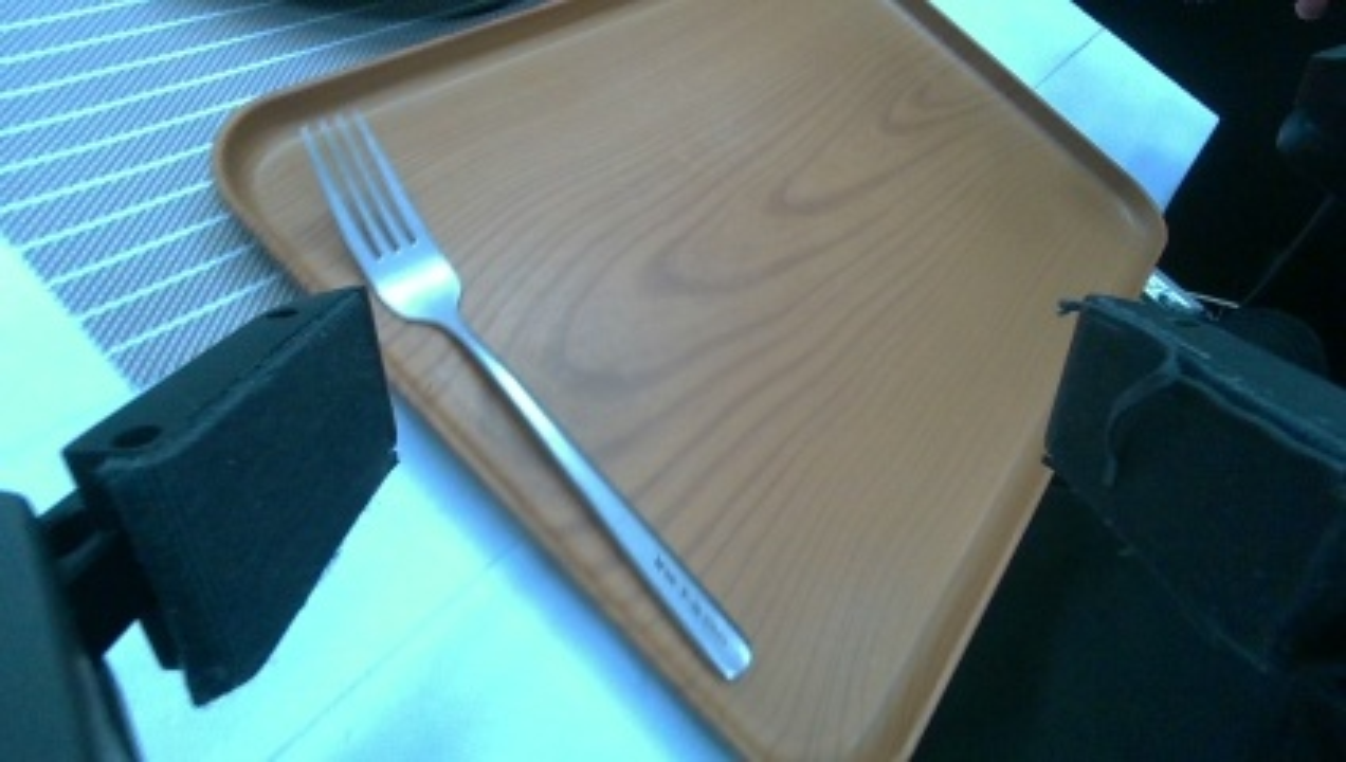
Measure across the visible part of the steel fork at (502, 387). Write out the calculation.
True size ≈ 19.9 cm
Edges: (312, 129), (698, 653)
Size in pixels = √((698 − 312)² + (653 − 129)²) = 651 px
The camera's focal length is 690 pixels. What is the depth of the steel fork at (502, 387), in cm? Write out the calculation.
Distance from the camera = focal length × true size / size in pixels = 690 × 19.9 / 651 = 21.1 cm
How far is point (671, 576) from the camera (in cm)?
19.1
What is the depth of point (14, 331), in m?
0.167
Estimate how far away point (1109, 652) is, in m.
0.223
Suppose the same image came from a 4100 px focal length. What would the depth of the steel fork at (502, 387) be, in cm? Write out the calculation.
Distance from the camera = focal length × true size / size in pixels = 4100 × 19.9 / 651 = 125.3 cm
